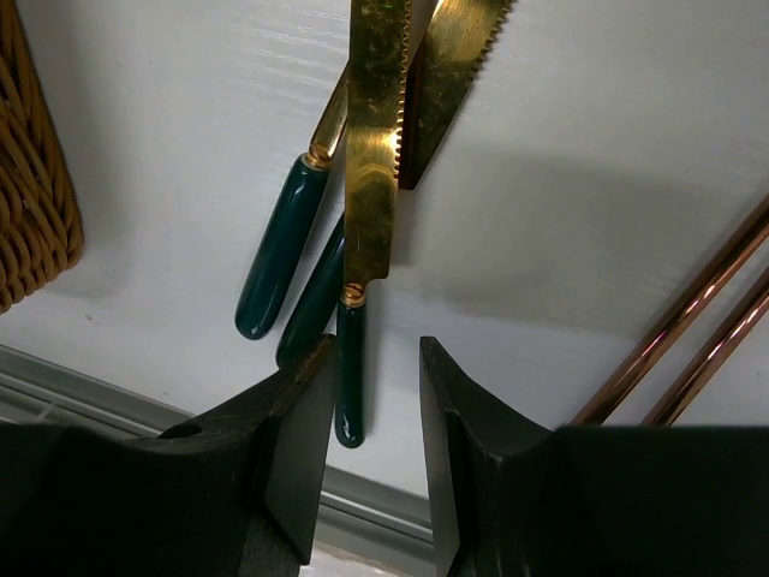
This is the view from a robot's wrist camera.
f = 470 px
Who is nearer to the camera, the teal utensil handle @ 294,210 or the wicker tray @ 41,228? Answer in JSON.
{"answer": "teal utensil handle"}

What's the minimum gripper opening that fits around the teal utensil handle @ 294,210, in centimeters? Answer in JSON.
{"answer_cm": 1.4}

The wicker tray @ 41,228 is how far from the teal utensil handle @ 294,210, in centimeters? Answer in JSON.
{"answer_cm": 10.2}

